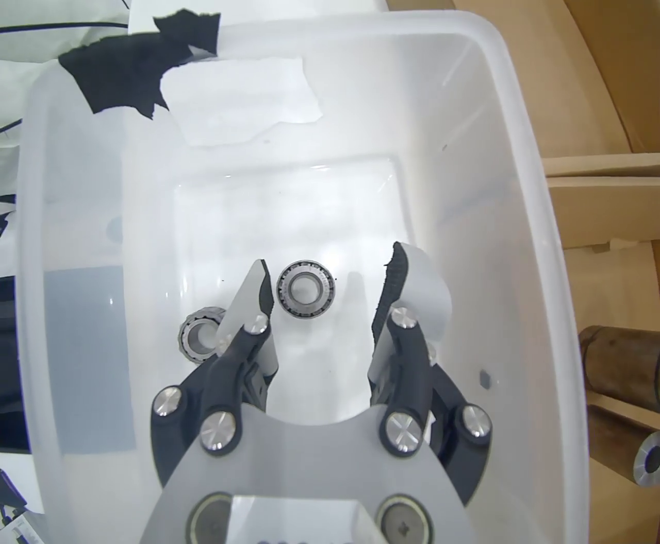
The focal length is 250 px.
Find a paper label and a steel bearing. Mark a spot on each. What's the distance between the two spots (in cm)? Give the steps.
Paper label: pixel (241, 99), depth ≈ 11.4 cm
Steel bearing: pixel (307, 289), depth ≈ 17.1 cm
Gap across the image ≈ 10.1 cm
Depth gap = 17.1 - 11.4 = 5.7 cm
Total distance = √(gap across the image² + depth gap²) = √(10.1² + 5.7²) = 11.6 cm
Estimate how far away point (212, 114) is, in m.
0.122
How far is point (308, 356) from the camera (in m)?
0.170
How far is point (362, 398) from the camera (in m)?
0.167
